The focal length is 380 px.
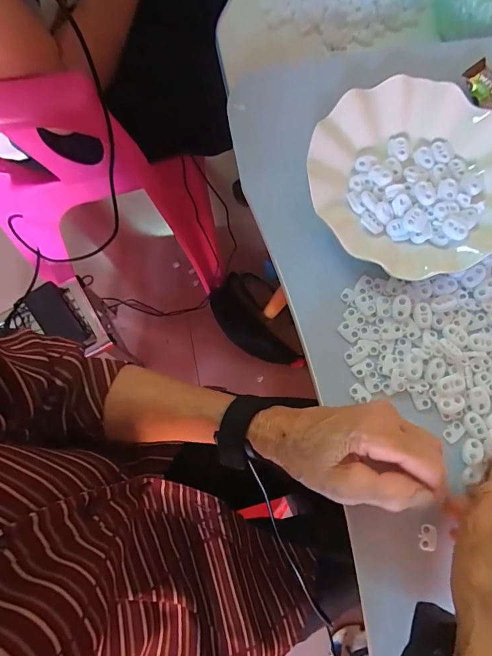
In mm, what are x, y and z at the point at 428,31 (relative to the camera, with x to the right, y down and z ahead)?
(224, -351, 484)

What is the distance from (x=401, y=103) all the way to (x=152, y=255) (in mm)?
954

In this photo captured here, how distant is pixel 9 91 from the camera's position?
532 millimetres

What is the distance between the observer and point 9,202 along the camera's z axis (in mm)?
849

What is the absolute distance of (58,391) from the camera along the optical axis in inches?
12.25

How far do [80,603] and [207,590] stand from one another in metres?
0.182

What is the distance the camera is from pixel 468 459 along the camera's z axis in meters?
0.260

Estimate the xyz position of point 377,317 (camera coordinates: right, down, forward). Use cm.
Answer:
(11.2, -0.7, 31.0)

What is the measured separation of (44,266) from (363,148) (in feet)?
2.637

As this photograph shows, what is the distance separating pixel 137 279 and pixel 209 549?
940 mm

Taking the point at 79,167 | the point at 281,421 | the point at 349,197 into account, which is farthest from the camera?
the point at 79,167

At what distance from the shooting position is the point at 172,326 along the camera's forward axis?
1150mm

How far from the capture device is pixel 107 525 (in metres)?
0.290

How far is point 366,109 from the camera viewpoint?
352mm

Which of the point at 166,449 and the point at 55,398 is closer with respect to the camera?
the point at 55,398

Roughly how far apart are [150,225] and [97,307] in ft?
0.948

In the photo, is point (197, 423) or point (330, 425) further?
point (197, 423)

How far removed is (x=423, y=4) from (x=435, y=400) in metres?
0.517

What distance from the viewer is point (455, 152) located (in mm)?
344

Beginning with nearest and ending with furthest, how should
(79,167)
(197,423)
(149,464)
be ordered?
1. (197,423)
2. (149,464)
3. (79,167)

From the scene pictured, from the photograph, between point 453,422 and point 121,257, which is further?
point 121,257

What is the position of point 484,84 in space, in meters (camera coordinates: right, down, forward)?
(0.222, -0.221, 0.357)

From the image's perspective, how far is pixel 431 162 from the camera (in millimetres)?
343
